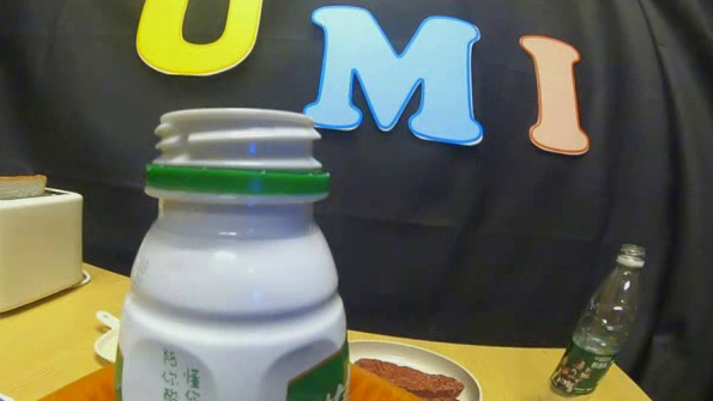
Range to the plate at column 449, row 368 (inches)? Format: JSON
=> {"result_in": 16.9}
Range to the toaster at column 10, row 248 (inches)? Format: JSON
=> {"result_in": 13.8}
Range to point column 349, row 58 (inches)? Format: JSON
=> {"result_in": 29.0}
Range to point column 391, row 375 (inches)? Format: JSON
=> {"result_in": 16.2}
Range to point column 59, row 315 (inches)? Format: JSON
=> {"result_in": 14.7}
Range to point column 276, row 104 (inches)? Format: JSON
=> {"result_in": 28.9}
